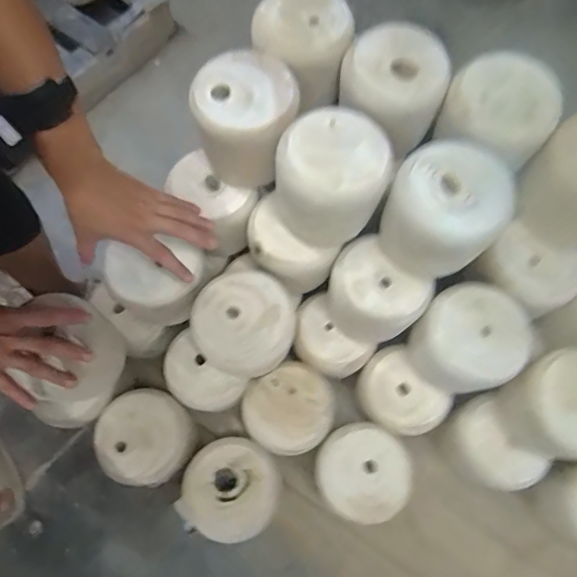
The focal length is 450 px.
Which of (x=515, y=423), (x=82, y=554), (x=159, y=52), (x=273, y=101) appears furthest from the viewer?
(x=159, y=52)

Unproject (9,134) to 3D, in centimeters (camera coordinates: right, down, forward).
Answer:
(-25.6, -14.2, 41.5)

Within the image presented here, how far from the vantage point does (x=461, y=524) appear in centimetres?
70.1

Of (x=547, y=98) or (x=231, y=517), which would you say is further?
(x=231, y=517)

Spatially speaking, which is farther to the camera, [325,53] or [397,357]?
[397,357]

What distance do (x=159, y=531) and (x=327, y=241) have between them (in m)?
0.619

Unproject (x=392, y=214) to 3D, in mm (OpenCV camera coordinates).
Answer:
(126, -90, 549)

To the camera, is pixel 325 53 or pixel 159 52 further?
pixel 159 52

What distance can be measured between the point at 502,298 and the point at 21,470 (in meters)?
0.874

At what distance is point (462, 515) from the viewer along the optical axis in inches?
27.74

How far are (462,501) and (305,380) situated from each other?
316 mm

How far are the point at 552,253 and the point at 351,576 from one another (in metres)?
0.589

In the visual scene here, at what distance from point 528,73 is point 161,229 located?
1.573 ft

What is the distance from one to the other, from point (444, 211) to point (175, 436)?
0.480 m

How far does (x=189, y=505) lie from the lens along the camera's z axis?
0.626m

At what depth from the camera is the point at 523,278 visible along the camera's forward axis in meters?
0.582

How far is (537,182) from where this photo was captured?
586 millimetres

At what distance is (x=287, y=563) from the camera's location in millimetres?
782

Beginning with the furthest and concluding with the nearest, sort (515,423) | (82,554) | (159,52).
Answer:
(159,52)
(82,554)
(515,423)

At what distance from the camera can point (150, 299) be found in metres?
0.600

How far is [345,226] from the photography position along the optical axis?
0.546 m

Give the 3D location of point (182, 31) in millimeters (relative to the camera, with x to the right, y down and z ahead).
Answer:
(-275, -668, 1176)

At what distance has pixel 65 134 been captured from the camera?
45.4 cm
